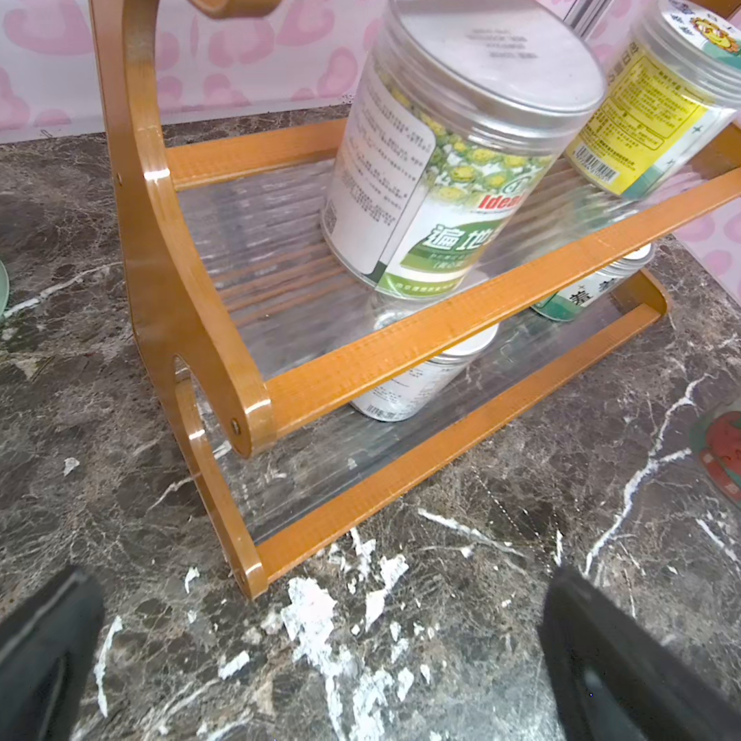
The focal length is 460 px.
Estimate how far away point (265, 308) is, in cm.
20.1
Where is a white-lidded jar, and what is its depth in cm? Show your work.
Location: (691, 70)
Endpoints: (612, 68), (712, 138)
Size in pixels = sqrt((712 - 612)^2 + (138 - 68)^2) = 122 px
Actual size: about 7.2 cm
Distance from the camera = focal length * actual size / size in pixels = 460 * 7.2 / 122 = 27.1 cm
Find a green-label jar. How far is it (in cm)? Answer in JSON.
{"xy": [480, 85], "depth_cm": 14.3}
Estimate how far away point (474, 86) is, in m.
0.143
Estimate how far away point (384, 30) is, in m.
0.159
